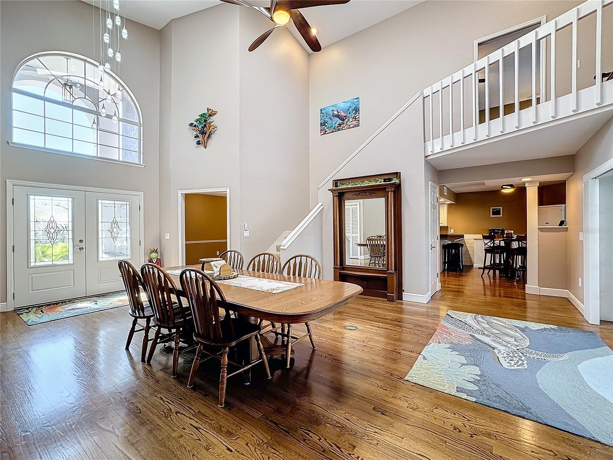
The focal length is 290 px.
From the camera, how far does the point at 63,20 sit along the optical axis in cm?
505

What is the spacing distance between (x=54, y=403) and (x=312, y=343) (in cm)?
208

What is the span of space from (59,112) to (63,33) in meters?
1.36

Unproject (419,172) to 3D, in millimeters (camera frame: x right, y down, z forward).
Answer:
(1872, -947, 4750)

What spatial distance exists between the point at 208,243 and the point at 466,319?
5.92 m

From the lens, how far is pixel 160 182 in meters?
6.28

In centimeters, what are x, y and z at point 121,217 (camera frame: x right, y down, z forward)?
(-372, -26, 578)

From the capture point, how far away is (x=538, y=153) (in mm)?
4434

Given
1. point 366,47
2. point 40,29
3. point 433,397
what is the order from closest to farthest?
point 433,397 → point 40,29 → point 366,47

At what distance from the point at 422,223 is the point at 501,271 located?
426 cm

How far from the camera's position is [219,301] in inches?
84.9

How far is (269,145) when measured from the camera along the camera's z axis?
6.18m

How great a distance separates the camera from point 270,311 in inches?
73.4

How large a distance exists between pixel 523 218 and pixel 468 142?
611cm

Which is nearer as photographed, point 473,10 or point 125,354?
point 125,354

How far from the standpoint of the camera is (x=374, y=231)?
5.14 m

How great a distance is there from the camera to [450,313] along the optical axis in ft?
13.6

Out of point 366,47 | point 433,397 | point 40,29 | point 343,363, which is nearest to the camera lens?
point 433,397

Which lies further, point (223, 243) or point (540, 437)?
point (223, 243)

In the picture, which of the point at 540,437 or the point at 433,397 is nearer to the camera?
the point at 540,437

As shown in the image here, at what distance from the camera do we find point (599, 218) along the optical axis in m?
3.73

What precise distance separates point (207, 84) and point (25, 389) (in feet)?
17.8

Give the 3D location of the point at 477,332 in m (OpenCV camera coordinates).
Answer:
(2.03, 1.22, 3.41)
